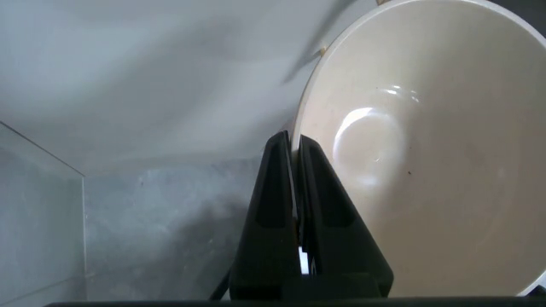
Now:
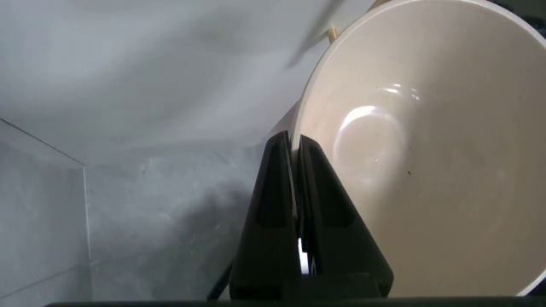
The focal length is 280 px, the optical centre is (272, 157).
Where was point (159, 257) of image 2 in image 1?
[155, 269]
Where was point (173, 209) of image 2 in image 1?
[170, 220]
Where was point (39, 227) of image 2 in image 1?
[37, 236]
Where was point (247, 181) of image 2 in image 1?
[244, 193]
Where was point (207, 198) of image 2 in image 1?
[204, 210]
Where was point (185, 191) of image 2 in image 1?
[182, 202]
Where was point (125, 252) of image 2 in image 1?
[121, 264]
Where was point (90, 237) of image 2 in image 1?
[86, 248]
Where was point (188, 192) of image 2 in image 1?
[185, 203]
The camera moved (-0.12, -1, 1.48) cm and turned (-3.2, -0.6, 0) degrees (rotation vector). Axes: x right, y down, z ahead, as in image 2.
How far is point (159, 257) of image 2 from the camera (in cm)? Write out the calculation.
In image 1: (155, 269)
Lens distortion: small
Corrected for the turn = (155, 269) rotated by (3.2, 0.6, 0) degrees = (161, 251)
Shift in y = 251 - 257 = -6 px, too small to triangulate
Depth ~ 67.7 cm
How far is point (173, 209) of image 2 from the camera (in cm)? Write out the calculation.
In image 1: (170, 220)
Lens distortion: small
Corrected for the turn = (170, 220) rotated by (3.2, 0.6, 0) degrees = (174, 204)
Shift in y = 204 - 209 = -5 px, too small to triangulate
Depth ~ 71.0 cm
